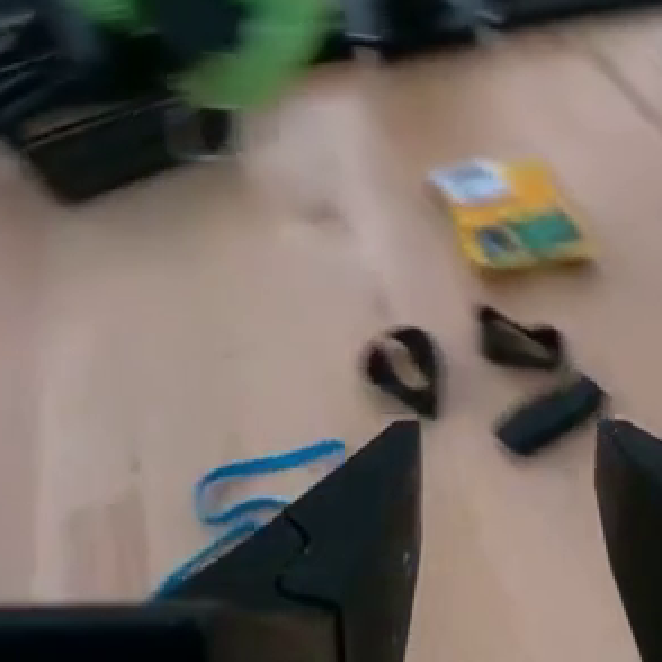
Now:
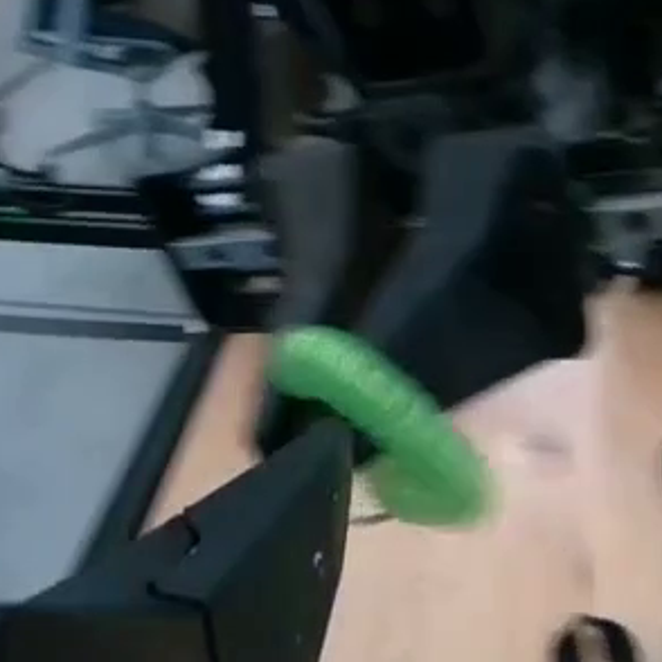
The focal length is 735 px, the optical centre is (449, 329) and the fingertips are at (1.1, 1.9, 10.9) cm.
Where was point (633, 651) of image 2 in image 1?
[432, 347]
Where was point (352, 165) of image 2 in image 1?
out of view
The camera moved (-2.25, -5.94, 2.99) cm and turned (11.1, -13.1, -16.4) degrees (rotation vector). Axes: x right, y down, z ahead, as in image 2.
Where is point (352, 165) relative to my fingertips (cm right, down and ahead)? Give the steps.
Same point in image 1: out of view, so can't triangulate
Depth by eye ≈ 17.2 cm
Right of the camera = (x − centre x) × depth ÷ focal length = (352 − 449) × 17.2 ÷ 735 = -2.3 cm
Down from the camera = (y − centre y) × depth ÷ focal length = (165 − 329) × 17.2 ÷ 735 = -3.8 cm
From the fingertips = (right, down, depth) − fingertips = (-2.3, -3.8, 17.2) − (1.1, 1.9, 10.9) = (-3.4, -5.7, 6.3) cm
Between the fingers? no
